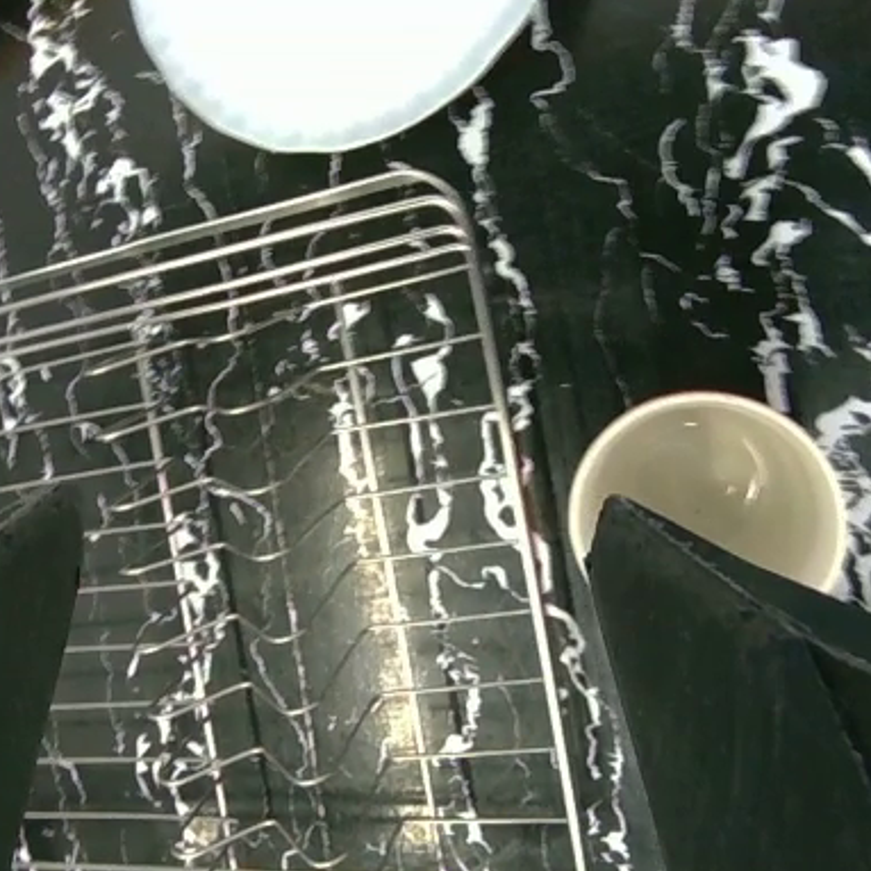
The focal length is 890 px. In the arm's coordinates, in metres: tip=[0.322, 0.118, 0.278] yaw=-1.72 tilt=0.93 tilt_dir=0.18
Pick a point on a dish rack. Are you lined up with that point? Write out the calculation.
Dish rack: pixel (308, 728)
Going straight down, the gripper lands at: (571, 438)
Error right in the image ≈ -0.130 m
Error up in the image ≈ -0.149 m
Image right, in the arm's axes = (cos(yaw), sin(yaw)) = (cos(-1.72), sin(-1.72)) = (-0.149, -0.989)
Image up, in the arm's axes = (-sin(yaw), cos(yaw)) = (0.989, -0.149)
Move = error right × image right + error up × image up = -0.130 × (-0.149, -0.989) + (-0.149) × (0.989, -0.149) = (-0.128, 0.151) m
Target = tip + move = (0.322, 0.118) + (-0.128, 0.151) = (0.194, 0.269) m
Length of the move = √((-0.128)² + 0.151²) = 0.198 m
Lined up (within 0.02 m)? 0.198 ≥ 0.02, so no
